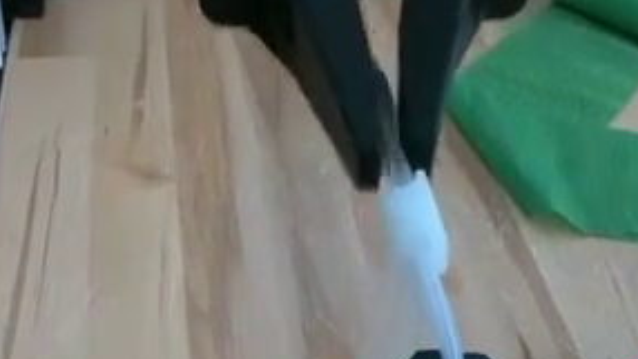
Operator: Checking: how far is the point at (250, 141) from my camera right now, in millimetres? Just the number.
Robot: 425
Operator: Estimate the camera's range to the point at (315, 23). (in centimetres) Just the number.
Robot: 12.3
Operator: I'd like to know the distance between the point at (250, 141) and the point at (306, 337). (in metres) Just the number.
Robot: 0.140
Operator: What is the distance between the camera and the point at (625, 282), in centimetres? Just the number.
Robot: 35.6
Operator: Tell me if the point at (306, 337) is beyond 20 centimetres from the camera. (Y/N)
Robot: Y
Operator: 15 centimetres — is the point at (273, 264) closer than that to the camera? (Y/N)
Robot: N
